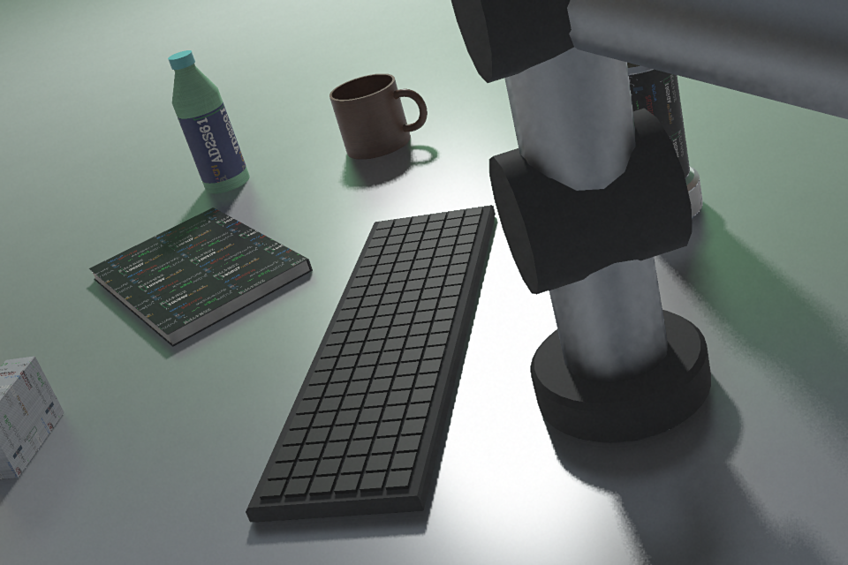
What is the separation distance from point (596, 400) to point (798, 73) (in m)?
0.277

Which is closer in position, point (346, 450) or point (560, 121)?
point (560, 121)

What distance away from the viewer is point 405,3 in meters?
1.920

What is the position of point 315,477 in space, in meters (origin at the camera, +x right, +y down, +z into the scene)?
(-0.078, 0.140, 0.755)

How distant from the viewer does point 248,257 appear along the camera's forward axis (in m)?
1.104

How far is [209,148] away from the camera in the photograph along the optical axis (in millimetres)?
1295

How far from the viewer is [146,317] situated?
105.3cm

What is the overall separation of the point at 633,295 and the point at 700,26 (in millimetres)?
213

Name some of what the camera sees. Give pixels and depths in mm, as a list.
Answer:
- book (198,274): 1099 mm
- mug (374,116): 1273 mm

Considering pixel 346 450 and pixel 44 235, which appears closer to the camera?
pixel 346 450

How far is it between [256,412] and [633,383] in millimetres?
323

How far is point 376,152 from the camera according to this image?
1295 mm

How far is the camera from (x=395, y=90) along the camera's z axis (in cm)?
128.7

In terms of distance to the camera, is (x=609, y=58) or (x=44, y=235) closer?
(x=609, y=58)

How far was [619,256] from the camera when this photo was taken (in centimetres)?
67.5

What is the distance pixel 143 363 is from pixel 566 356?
44.3cm

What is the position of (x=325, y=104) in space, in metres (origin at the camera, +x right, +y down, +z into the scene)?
(-0.144, -0.259, 1.527)

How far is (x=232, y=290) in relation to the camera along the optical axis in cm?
104.7
